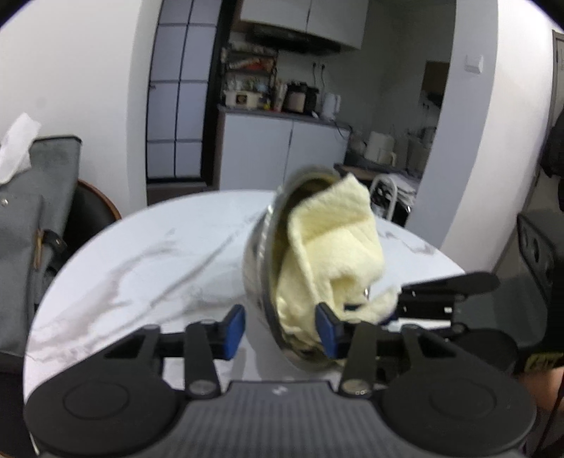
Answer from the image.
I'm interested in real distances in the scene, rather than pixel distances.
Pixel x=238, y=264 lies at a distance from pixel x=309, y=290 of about 5.5 inches.
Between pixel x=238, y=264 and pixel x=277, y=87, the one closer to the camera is pixel x=238, y=264.
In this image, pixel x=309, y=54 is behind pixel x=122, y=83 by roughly 55.7 inches.
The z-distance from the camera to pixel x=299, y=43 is 60.3 inches.
